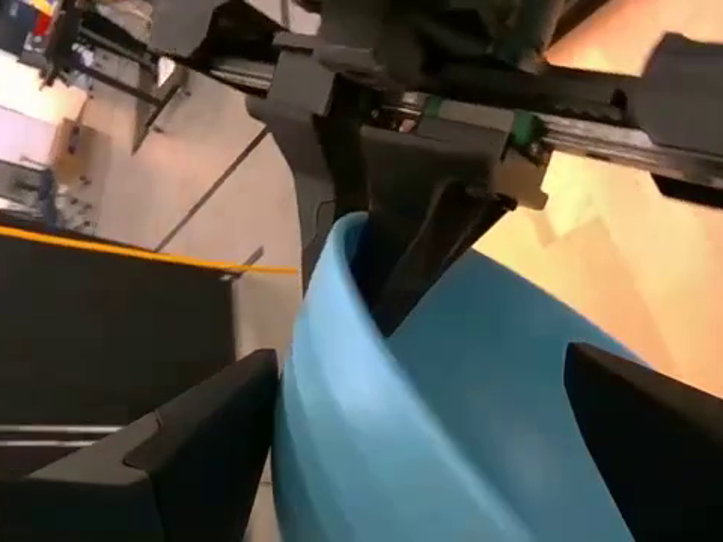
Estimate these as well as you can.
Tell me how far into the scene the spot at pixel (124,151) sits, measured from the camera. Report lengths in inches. 159.1 in
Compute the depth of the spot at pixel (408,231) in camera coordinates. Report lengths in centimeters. 11.8 cm
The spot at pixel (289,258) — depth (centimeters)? 208.2 cm
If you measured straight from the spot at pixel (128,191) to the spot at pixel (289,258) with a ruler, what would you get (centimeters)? 228.8 cm
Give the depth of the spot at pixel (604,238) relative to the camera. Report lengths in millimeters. 290 mm
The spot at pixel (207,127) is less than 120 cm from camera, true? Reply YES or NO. NO
